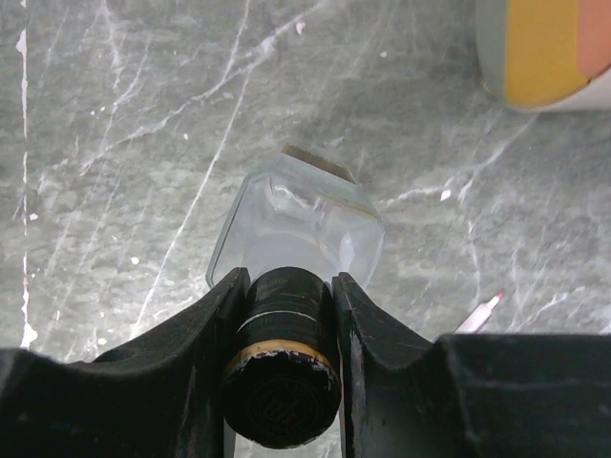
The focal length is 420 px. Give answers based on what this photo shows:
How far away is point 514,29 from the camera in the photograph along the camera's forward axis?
24.7 centimetres

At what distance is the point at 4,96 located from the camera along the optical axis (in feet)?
1.29

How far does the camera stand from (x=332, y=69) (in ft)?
1.18

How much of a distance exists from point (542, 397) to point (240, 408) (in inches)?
3.27

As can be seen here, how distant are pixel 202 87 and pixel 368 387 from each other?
357 mm

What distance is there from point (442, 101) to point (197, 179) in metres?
0.23

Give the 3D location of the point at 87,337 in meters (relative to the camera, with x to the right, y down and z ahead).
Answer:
(-0.223, 0.111, 0.422)

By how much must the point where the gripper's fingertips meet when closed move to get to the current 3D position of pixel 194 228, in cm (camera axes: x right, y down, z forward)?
(-10.1, -1.8, 24.5)

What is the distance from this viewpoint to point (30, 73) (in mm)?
389

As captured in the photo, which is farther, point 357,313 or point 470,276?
point 470,276

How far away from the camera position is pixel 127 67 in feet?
1.24

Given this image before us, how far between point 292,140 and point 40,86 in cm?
24.6

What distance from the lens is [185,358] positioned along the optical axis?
74mm

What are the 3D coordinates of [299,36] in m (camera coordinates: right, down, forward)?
(-0.005, -0.168, 0.359)

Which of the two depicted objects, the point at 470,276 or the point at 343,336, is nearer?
the point at 343,336

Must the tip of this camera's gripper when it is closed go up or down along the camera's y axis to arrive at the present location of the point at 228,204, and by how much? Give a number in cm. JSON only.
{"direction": "up", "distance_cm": 4.1}

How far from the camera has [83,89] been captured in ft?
1.26

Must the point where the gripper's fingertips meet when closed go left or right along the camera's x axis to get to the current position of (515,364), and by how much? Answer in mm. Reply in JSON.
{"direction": "right", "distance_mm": 21}

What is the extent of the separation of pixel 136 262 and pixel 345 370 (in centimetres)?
34.2

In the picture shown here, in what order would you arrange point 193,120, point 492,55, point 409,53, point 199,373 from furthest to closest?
point 193,120 > point 409,53 > point 492,55 > point 199,373

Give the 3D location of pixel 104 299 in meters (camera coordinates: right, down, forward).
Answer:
(-0.201, 0.070, 0.414)

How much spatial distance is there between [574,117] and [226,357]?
368 millimetres

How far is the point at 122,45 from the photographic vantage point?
0.38m

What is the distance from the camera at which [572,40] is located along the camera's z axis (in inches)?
7.31

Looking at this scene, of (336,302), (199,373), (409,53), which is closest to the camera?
(199,373)

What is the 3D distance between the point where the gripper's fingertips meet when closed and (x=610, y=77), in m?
0.16

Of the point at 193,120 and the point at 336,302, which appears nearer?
the point at 336,302
